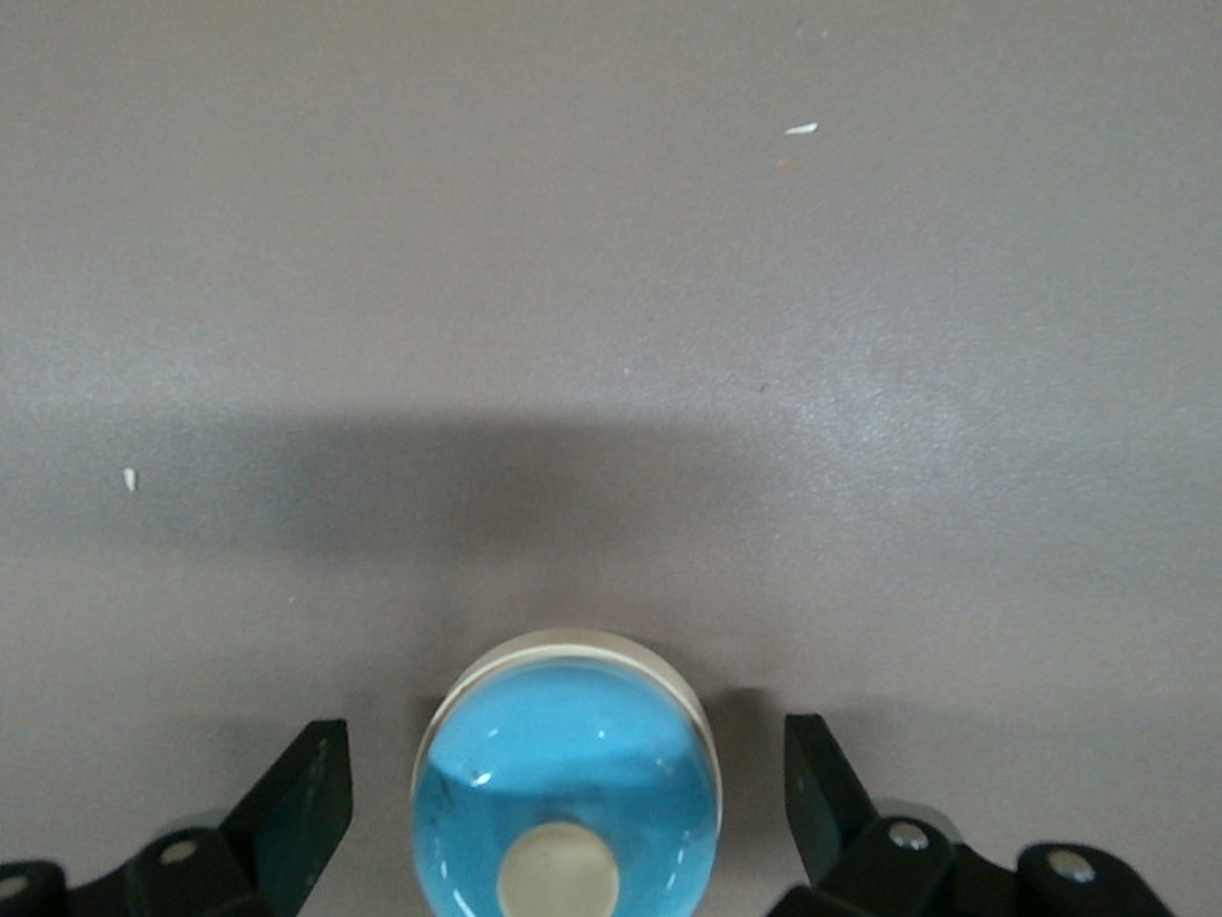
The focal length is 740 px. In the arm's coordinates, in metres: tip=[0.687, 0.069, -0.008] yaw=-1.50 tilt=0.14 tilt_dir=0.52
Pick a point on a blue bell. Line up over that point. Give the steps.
Blue bell: pixel (568, 784)
Where the gripper would land: (566, 730)
Gap right in the image ≈ 0.005 m
Gap up in the image ≈ 0.004 m
Image right, in the arm's axes = (cos(yaw), sin(yaw)) = (cos(-1.50), sin(-1.50)) = (0.071, -0.997)
Image up, in the arm's axes = (-sin(yaw), cos(yaw)) = (0.997, 0.071)
Move = gap right × image right + gap up × image up = 0.005 × (0.071, -0.997) + 0.004 × (0.997, 0.071) = (0.004, -0.005) m
New position = tip + move = (0.687, 0.069) + (0.004, -0.005) = (0.691, 0.064) m
Distance to move = √(0.004² + (-0.005)²) = 0.006 m
Lined up before the move (within 0.02 m)? 0.006 < 0.02, so yes
